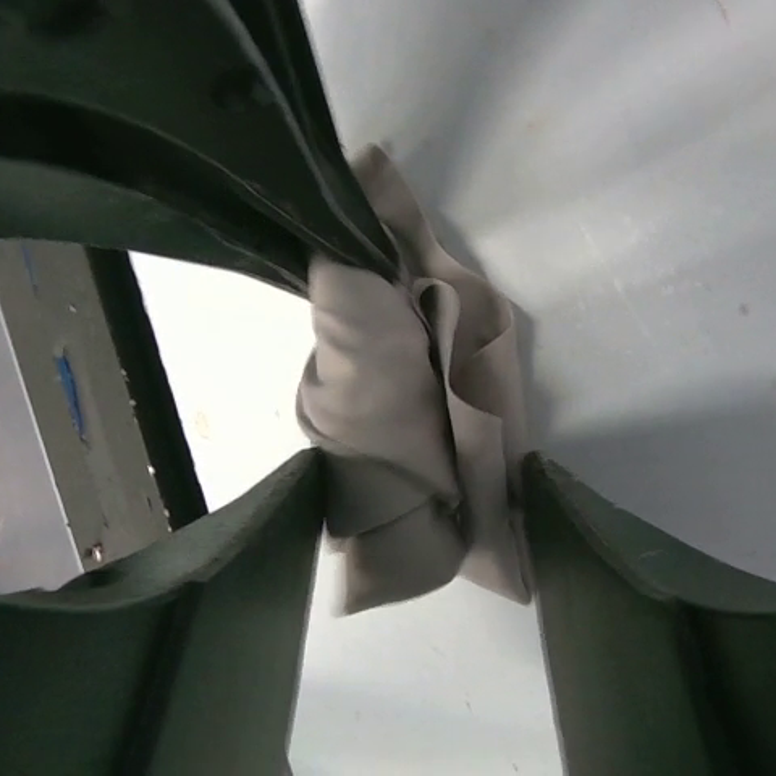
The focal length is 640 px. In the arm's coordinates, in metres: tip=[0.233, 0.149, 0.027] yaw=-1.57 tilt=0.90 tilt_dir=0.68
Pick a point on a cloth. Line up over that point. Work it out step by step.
Cloth: at (411, 403)
Where the gripper would land: (422, 464)
Gap right in the picture ≈ 0.003 m
Gap up in the picture ≈ 0.017 m
Picture right, in the arm's axes = (cos(yaw), sin(yaw)) = (cos(-1.57), sin(-1.57)) = (0.001, -1.000)
Picture up, in the arm's axes = (-sin(yaw), cos(yaw)) = (1.000, 0.001)
Move = gap right · picture right + gap up · picture up = 0.003 · (0.001, -1.000) + 0.017 · (1.000, 0.001) = (0.017, -0.003) m
Target = tip + move = (0.233, 0.149) + (0.017, -0.003) = (0.250, 0.146) m
Length of the move = √(0.017² + (-0.003)²) = 0.017 m
Lined up before the move (within 0.02 m)? 0.017 < 0.02, so yes
